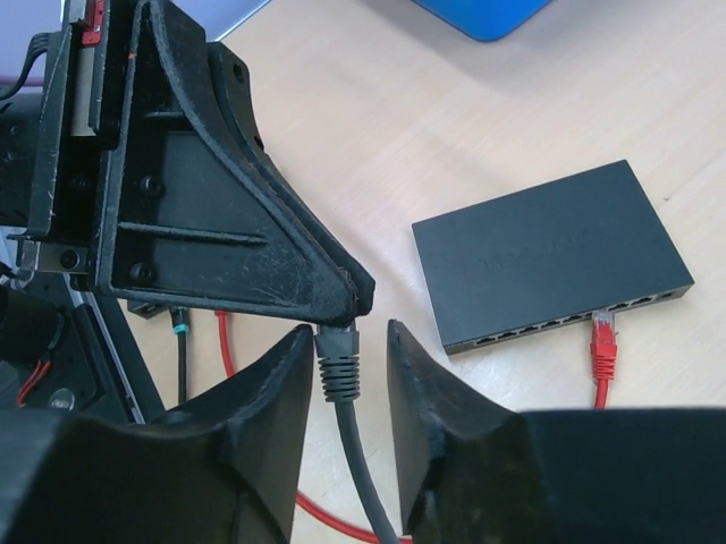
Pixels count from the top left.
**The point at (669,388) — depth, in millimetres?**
273 mm

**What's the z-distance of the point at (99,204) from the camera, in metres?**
0.146 m

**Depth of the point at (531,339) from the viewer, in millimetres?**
308 mm

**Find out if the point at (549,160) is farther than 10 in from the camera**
yes

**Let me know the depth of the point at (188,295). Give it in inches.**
5.7 in

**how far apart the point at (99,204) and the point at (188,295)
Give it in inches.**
1.7 in

